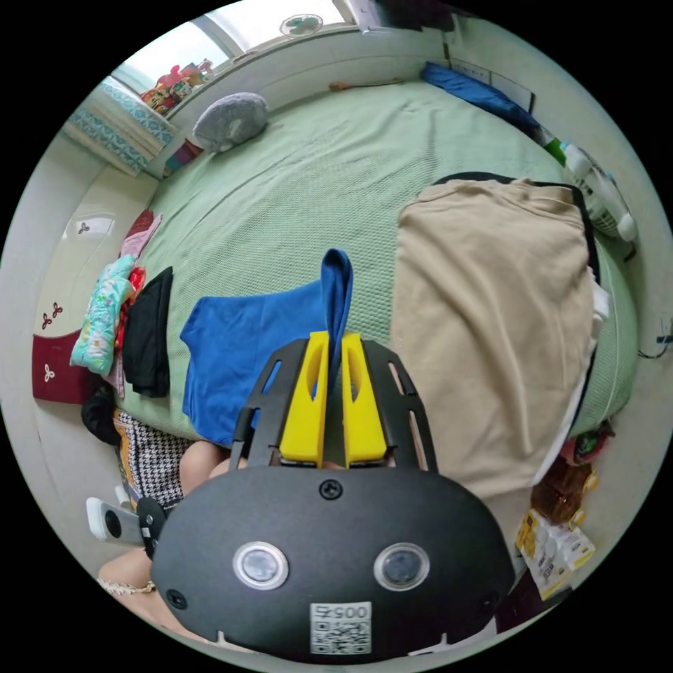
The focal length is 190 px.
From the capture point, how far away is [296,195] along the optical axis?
36.0 cm

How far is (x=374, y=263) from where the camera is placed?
278 millimetres

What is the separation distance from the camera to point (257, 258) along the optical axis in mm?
360

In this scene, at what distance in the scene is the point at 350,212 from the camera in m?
0.304

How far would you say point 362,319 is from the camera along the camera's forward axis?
0.273m

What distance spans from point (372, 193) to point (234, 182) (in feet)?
1.686

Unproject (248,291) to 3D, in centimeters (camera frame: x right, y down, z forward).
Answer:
(-17.8, -9.4, 35.3)

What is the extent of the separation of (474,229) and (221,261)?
492 millimetres

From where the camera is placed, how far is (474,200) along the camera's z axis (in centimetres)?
14.2

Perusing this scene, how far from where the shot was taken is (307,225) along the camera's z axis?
331 mm

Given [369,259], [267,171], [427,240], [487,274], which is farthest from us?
[267,171]

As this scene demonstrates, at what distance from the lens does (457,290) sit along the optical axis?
143 millimetres

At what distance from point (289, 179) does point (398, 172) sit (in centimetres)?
25.8

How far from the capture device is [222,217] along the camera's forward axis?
1.436 feet

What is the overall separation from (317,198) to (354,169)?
0.110 meters

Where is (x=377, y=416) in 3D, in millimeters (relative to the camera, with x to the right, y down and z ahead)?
(15, 29, 71)

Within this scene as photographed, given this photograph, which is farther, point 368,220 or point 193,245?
point 193,245

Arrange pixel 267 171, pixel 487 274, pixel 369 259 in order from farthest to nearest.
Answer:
pixel 267 171, pixel 369 259, pixel 487 274

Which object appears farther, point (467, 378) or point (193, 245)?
point (193, 245)

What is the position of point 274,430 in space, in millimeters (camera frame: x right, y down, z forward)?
(-24, 33, 65)

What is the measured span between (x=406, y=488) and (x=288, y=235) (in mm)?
404

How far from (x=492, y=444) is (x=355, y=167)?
518mm

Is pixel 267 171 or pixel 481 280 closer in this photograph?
pixel 481 280
